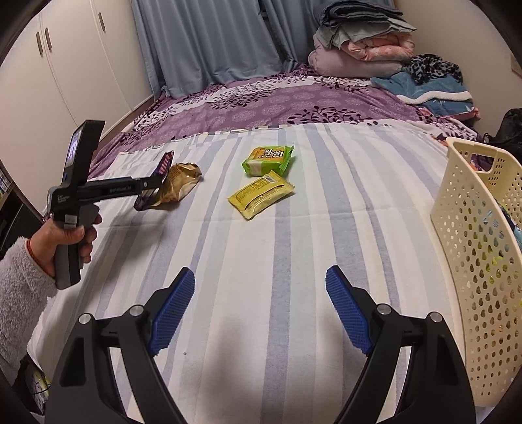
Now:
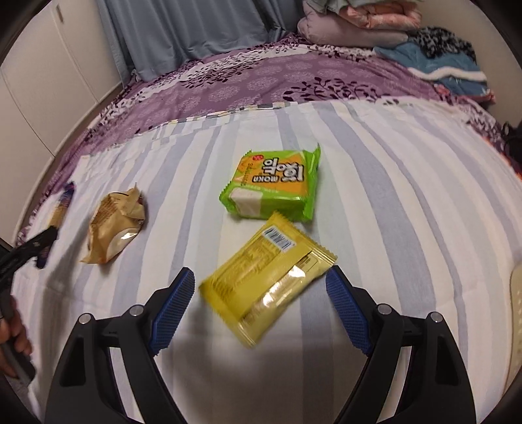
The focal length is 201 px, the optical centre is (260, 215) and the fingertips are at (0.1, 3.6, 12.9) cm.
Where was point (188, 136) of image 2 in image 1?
[218, 142]
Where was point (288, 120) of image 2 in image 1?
[285, 136]
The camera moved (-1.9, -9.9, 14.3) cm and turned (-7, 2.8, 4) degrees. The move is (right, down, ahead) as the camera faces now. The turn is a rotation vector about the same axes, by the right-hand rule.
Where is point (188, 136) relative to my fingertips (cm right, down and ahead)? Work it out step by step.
In image 1: (218, 142)
Lens distortion: too large to triangulate
Estimated depth: about 28.7 cm
Right of the camera: about -11.5 cm
Down from the camera: about -12.5 cm
Offset = (right, down, depth) - fingertips = (-11.5, -12.5, 28.7) - (0.1, 3.6, 12.9) = (-11.6, -16.1, 15.8) cm
Would closing now pinch that exact spot? no
